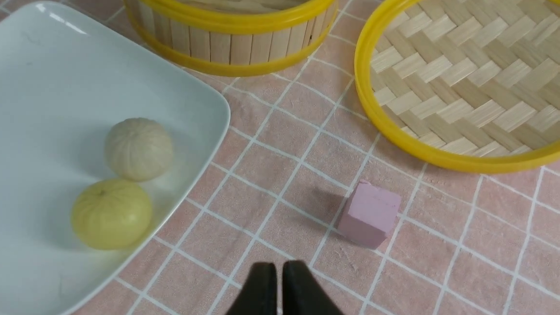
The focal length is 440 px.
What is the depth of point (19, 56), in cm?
39.7
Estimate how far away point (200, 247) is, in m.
0.336
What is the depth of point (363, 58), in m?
0.432
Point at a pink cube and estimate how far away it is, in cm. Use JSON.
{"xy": [371, 207], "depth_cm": 32.7}
